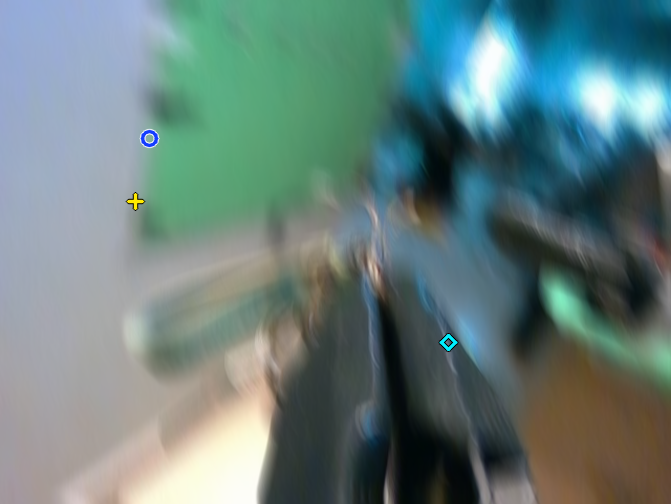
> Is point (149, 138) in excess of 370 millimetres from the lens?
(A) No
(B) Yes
(B)
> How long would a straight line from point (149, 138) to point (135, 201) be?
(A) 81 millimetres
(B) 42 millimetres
(A)
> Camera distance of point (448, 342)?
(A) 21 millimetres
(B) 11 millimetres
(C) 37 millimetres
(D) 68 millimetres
(D)
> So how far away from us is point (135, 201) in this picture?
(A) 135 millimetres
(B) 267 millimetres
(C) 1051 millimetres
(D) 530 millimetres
(D)
